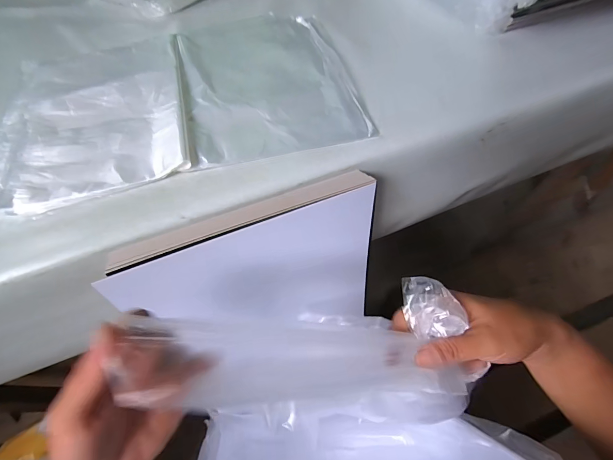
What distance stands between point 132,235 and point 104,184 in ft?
0.240

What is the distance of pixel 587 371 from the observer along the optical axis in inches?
9.74

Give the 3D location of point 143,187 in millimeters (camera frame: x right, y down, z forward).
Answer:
(-162, -42, 307)

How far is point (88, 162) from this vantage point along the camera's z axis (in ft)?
1.085

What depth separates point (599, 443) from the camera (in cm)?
26.7

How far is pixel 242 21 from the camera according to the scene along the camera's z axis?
531 millimetres

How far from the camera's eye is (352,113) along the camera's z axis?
0.362 metres

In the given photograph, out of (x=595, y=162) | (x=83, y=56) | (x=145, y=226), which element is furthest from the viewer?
(x=595, y=162)

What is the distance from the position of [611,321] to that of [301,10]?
1.050m

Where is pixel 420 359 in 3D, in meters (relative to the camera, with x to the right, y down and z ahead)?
(0.083, 0.095, 0.232)

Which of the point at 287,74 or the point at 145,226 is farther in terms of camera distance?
the point at 287,74

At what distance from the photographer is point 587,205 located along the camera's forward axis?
1170 millimetres

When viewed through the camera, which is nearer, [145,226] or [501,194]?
[145,226]

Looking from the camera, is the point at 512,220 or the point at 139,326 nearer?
the point at 139,326

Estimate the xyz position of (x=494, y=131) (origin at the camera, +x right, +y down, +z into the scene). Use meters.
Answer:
(0.218, -0.115, 0.375)

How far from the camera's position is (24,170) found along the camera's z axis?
0.317 m

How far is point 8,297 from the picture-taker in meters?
0.257

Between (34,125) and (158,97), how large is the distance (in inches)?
5.66

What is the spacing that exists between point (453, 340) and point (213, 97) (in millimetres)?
367

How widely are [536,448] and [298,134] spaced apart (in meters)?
0.337

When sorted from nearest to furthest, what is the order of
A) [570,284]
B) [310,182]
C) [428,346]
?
[428,346], [310,182], [570,284]

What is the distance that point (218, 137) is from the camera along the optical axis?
34.4 centimetres

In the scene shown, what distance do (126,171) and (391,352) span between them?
0.307m
